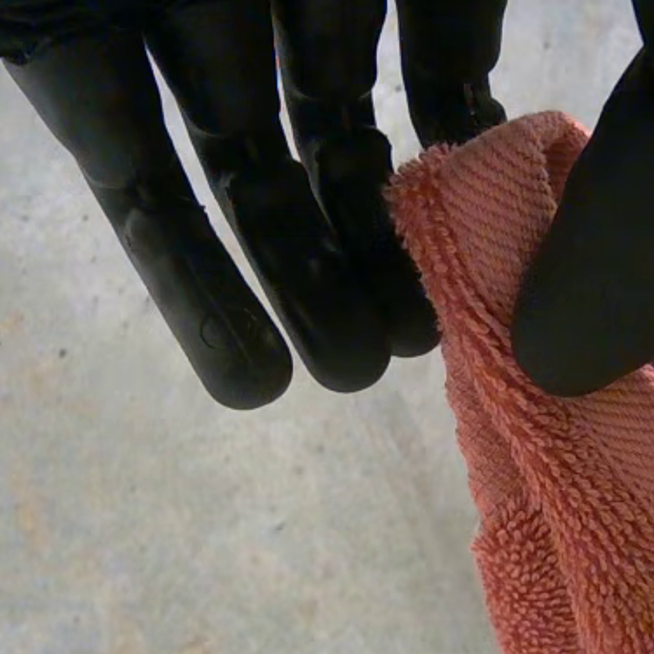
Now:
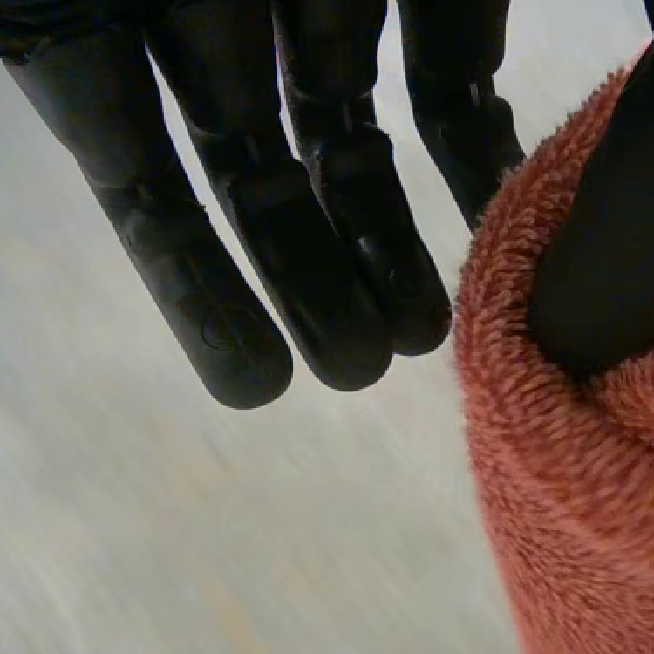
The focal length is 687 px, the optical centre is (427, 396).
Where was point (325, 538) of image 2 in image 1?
[140, 492]
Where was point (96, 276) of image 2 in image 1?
[18, 186]
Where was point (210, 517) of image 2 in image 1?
[47, 441]
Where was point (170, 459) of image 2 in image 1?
[28, 378]
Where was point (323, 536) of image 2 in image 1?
[140, 491]
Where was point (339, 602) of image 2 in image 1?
[132, 549]
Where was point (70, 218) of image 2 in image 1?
[11, 121]
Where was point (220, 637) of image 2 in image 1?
[19, 545]
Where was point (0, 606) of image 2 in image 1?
out of view
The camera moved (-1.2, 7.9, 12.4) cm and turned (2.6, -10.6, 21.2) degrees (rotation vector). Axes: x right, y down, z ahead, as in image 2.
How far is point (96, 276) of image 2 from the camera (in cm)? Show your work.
Same point in image 1: (18, 186)
Lens distortion: small
Corrected for the turn = (18, 186) rotated by (-2.6, 10.6, -21.2) degrees = (138, 360)
Shift in y = 360 - 276 = 84 px
Pixels from centre = 360 - 396 = -36 px
Depth = (focal length * move down - pixels from centre * move ahead) / shift = (687 * 7.9 - (-36) * 12.4) / 84 = (5427.3 - (-446.4)) / 84 = 5873.7 / 84 = 69.9 cm
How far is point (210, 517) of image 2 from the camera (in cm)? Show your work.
Same point in image 1: (47, 441)
Lens distortion: small
Corrected for the turn = (47, 441) rotated by (-2.6, 10.6, -21.2) degrees = (238, 571)
Shift in y = 571 - 517 = 54 px
Pixels from centre = 571 - 396 = 175 px
Depth = (focal length * move down - pixels from centre * move ahead) / shift = (687 * 7.9 - 175 * 12.4) / 54 = (5427.3 - 2170) / 54 = 3257.3 / 54 = 60.3 cm
